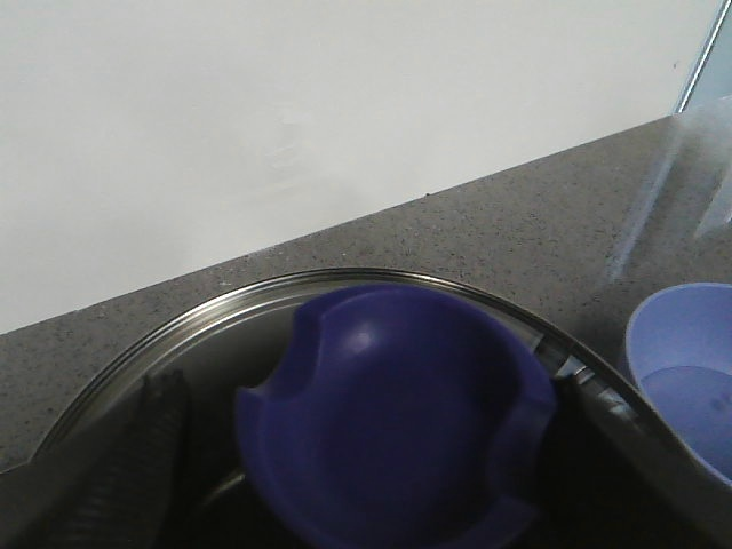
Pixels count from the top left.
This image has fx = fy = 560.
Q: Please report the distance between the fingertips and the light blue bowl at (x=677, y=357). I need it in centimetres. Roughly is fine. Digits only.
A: 29
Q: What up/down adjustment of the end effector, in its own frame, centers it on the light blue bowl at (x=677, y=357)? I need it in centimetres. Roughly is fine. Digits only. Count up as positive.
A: -11
